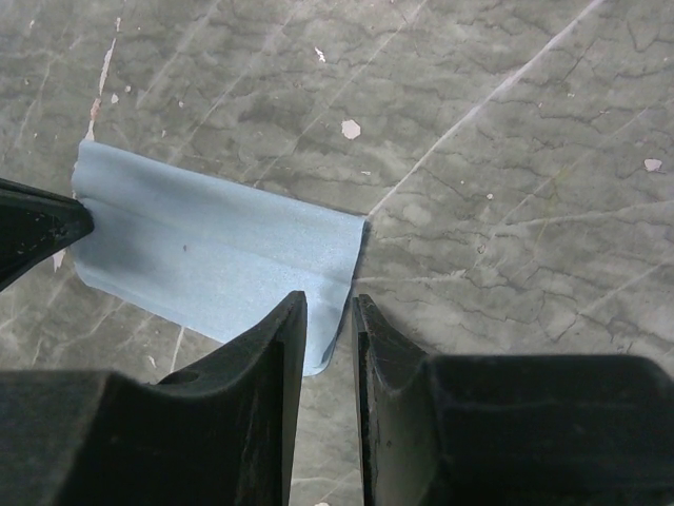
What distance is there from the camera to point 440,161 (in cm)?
14.5

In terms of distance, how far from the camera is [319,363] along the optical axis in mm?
168

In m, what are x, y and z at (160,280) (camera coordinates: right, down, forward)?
(-0.084, 0.014, 0.187)

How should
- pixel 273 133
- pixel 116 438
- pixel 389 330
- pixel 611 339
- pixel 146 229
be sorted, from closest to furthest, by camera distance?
pixel 116 438 → pixel 389 330 → pixel 611 339 → pixel 273 133 → pixel 146 229

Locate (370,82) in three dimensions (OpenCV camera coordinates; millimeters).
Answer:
(9, -60, 149)

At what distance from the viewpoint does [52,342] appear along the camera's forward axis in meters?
0.215

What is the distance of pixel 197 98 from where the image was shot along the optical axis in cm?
17.1

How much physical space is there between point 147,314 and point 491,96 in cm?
17.2

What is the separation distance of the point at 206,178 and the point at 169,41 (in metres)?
0.059

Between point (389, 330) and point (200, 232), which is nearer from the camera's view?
point (389, 330)

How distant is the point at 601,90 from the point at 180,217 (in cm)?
16.4

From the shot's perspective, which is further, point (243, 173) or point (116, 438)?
point (243, 173)

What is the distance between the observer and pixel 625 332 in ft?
0.439

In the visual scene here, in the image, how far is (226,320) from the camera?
0.179 m

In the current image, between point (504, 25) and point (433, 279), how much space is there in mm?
88

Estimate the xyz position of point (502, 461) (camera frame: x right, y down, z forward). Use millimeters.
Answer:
(13, 18, 34)

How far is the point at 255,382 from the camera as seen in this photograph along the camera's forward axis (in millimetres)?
70

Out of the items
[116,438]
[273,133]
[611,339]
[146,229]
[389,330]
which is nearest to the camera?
[116,438]

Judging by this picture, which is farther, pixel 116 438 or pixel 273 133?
pixel 273 133

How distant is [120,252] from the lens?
0.631 ft

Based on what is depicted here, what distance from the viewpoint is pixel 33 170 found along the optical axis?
0.669ft

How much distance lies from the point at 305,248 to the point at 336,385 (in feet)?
0.187

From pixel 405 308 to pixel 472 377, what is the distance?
0.384 ft
